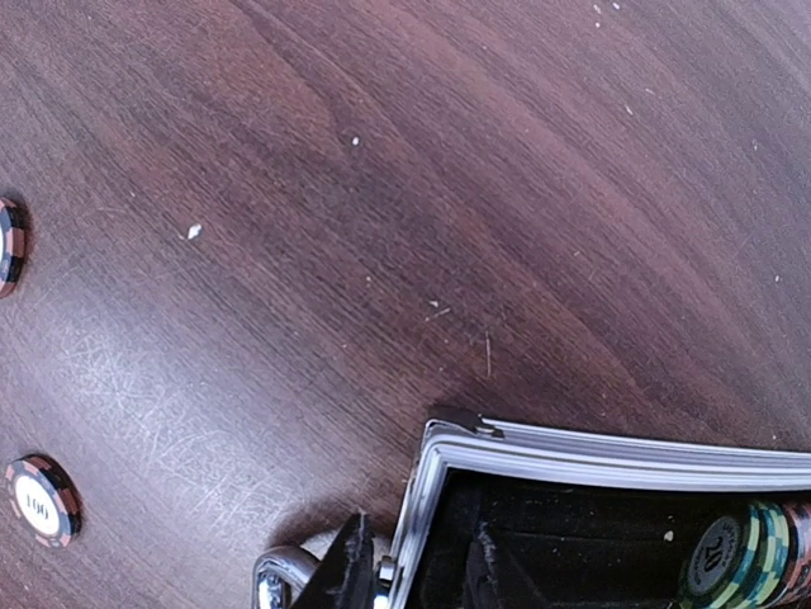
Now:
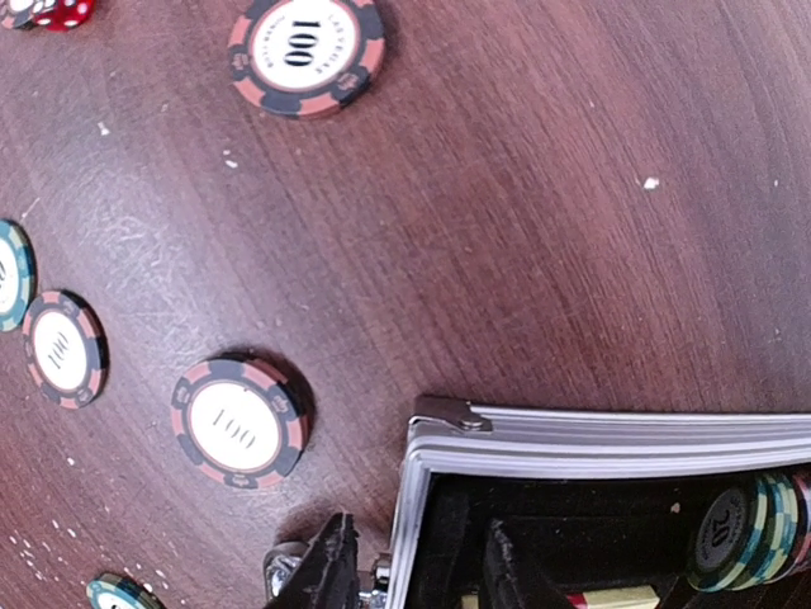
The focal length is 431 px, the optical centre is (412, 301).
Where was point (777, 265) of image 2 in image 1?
[392, 228]
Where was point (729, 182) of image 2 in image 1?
[278, 178]
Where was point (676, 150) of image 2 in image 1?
[208, 186]
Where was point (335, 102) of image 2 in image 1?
[4, 282]
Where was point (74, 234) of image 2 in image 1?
out of view
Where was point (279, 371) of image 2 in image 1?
[46, 462]
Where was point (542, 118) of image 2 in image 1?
[103, 229]
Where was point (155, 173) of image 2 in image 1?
out of view
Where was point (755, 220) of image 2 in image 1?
[332, 196]
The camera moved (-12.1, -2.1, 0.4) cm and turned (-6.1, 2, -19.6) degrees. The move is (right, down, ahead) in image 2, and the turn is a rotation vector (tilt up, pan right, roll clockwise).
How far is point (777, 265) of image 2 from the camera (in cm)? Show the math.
In image 1: (392, 228)
Lens distortion: too large to triangulate
Estimated depth: about 10.7 cm
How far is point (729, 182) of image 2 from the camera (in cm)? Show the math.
In image 1: (278, 178)
Lens distortion: too large to triangulate
Estimated depth: about 10.3 cm
